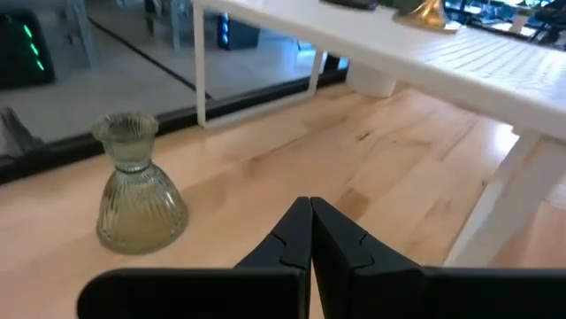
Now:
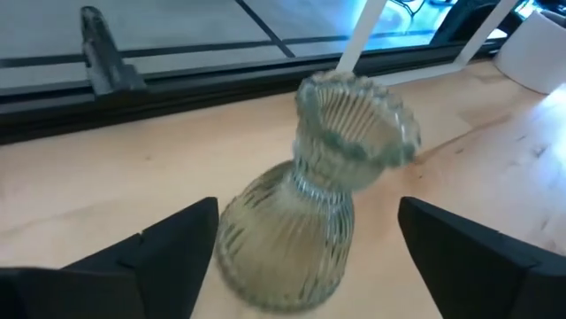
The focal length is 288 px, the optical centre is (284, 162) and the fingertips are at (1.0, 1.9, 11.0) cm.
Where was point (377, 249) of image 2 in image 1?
[218, 209]
